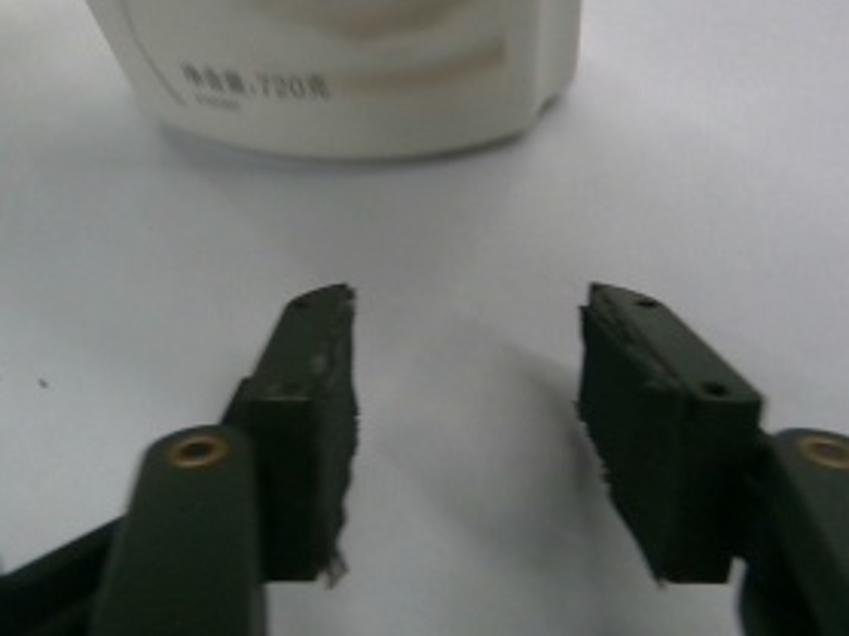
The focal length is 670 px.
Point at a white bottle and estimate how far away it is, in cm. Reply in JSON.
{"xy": [349, 38], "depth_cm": 11.6}
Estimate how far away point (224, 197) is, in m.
0.145
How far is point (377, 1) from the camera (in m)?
0.110
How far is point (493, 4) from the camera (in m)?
0.113
